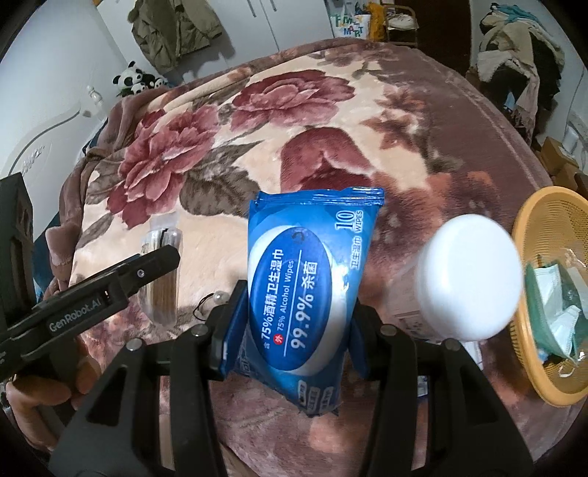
The small bead charm @ [217, 297] to the spot at pixel [228, 122], how far? [inches]
22.3 inches.
Distance from camera: which is greater, the spot at pixel [415, 291] or the small bead charm @ [217, 297]?
The small bead charm @ [217, 297].
I want to know how far the white-lidded jar @ [470, 279] is from the camera. [inches]
4.6 inches.
Which is the far one, the spot at pixel [278, 84] or the spot at pixel [203, 356]?
The spot at pixel [278, 84].
I want the depth gap: how far behind the spot at pixel [298, 244] is the spot at pixel [239, 224]? [inches]
11.2 inches.
Give the depth of the spot at pixel [122, 178] relative to the camera. [inches]
26.6 inches.
Estimate the distance between the camera and the spot at pixel [228, 122]. [inches]
25.4 inches.
Not the pixel distance, the real one: how far is the spot at pixel [239, 224] from the white-lidded jar @ [470, 279]? [inches]
13.5 inches.
